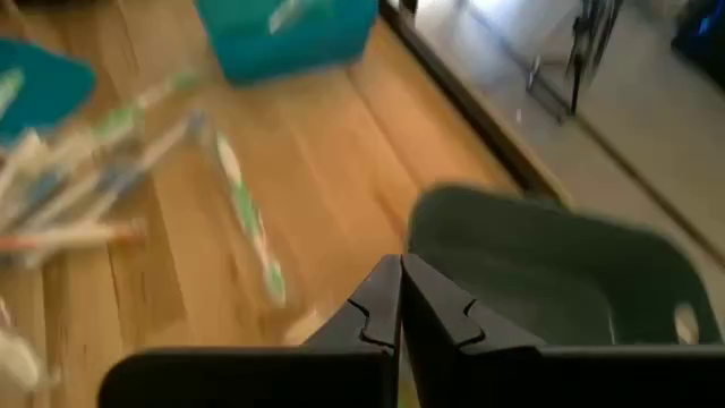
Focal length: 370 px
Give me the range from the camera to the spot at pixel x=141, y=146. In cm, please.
It's 34.2 centimeters away.
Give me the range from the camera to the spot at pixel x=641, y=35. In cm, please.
It's 231.4 centimeters away.
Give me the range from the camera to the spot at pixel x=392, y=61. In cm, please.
It's 46.2 centimeters away.
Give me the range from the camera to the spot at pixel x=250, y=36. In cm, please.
It's 35.6 centimeters away.
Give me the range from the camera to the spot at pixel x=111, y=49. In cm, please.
It's 41.0 centimeters away.
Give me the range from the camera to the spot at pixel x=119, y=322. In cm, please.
It's 26.2 centimeters away.
